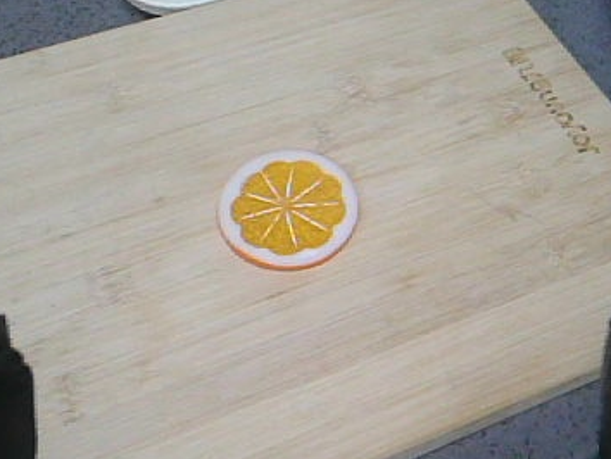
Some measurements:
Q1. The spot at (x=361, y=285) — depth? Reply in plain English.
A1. The spot at (x=361, y=285) lies at roughly 0.325 meters from the camera.

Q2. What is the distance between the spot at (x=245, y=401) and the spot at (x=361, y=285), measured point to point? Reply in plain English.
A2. The distance of the spot at (x=245, y=401) from the spot at (x=361, y=285) is about 0.062 meters.

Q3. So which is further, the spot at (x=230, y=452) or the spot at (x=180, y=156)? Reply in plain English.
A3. Out of the spot at (x=230, y=452) and the spot at (x=180, y=156), the one further from the camera is the spot at (x=180, y=156).

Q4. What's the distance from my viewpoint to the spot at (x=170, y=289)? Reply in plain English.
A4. The estimated depth of the spot at (x=170, y=289) from the camera is 0.325 meters.

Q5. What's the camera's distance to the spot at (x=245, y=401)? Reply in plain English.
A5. The range from the camera to the spot at (x=245, y=401) is 0.301 meters.

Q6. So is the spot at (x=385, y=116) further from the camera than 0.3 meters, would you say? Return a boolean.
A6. True

